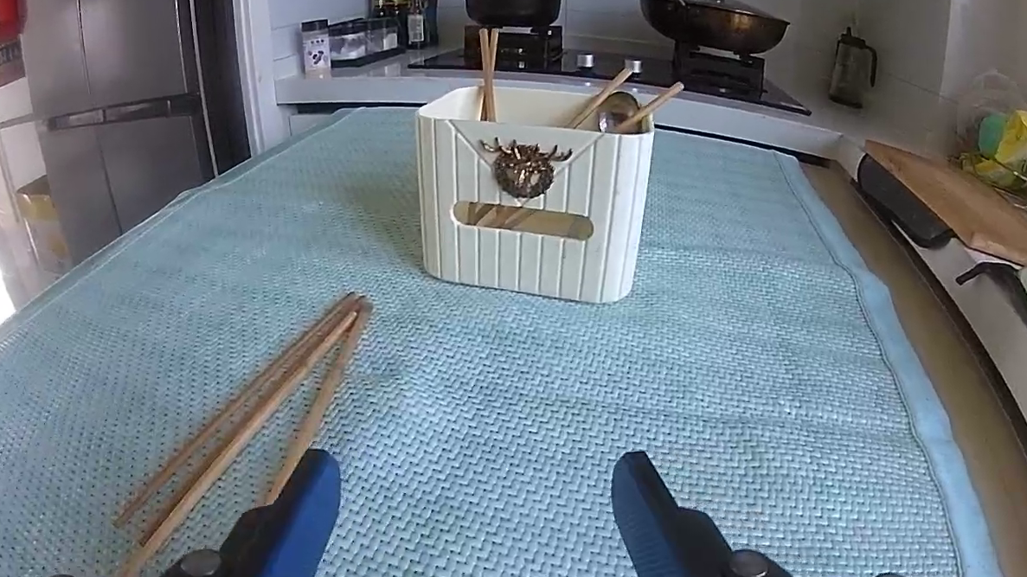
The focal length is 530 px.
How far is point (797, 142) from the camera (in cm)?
69.4
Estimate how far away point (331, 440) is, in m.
0.265
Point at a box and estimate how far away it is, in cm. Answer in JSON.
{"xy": [566, 242], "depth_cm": 35.1}
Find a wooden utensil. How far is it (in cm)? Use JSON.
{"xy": [647, 113], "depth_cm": 35.1}
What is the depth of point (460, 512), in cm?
23.2
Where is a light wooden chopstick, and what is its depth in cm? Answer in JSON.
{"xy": [335, 312], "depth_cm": 36.2}
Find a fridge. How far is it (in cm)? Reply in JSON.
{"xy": [128, 50], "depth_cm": 90.9}
